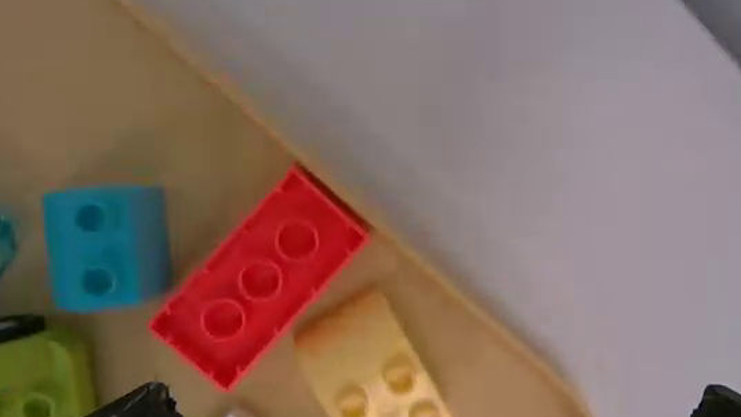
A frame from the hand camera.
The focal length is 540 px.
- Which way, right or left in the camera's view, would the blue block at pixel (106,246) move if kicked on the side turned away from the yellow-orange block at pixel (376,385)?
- Right
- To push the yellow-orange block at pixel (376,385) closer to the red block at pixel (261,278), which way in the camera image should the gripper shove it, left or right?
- Left
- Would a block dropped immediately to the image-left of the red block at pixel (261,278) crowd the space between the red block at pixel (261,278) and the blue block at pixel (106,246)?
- Yes
